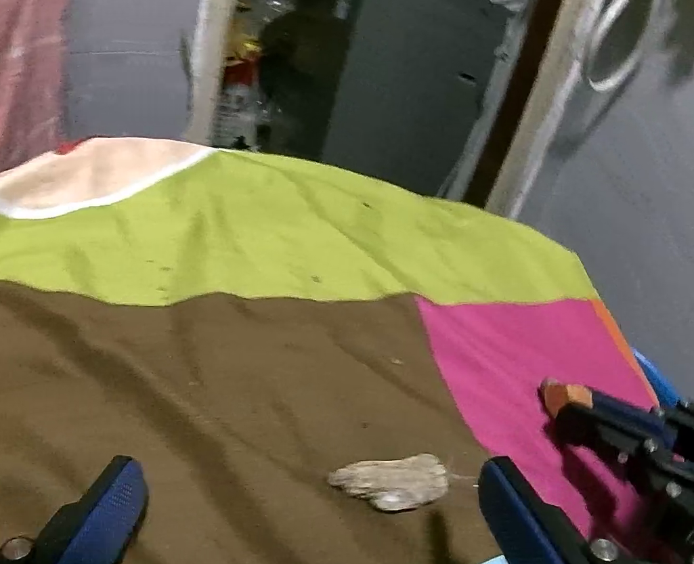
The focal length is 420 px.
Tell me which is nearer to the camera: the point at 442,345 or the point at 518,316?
the point at 442,345

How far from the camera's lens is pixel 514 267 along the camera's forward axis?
11.22 inches

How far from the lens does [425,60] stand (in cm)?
102.9

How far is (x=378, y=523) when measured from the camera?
115 mm

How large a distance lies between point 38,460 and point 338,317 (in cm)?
14.6

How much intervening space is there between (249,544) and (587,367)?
219mm

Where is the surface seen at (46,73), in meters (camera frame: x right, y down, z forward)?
(-0.337, -0.264, 0.347)

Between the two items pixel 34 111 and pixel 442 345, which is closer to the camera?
pixel 442 345

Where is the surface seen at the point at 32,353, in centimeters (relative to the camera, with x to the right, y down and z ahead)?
(-12.0, 2.3, 12.4)

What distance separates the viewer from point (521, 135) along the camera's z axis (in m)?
0.878

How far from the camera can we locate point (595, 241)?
2.748 ft

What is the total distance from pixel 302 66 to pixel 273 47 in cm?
29.8

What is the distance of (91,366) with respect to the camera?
13.2 centimetres

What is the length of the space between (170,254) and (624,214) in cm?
90.7

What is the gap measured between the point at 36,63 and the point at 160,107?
27.1 cm

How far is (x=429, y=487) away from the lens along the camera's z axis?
0.416ft

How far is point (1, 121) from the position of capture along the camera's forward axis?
0.255 meters

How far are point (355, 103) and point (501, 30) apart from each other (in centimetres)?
53.8

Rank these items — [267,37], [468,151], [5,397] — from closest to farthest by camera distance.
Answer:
[5,397], [468,151], [267,37]

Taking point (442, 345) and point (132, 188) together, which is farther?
point (132, 188)

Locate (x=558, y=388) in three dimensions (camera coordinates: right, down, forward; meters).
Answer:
(0.103, 0.047, 0.176)

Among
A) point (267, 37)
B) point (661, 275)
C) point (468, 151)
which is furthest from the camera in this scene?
point (267, 37)

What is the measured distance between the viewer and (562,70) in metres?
0.752
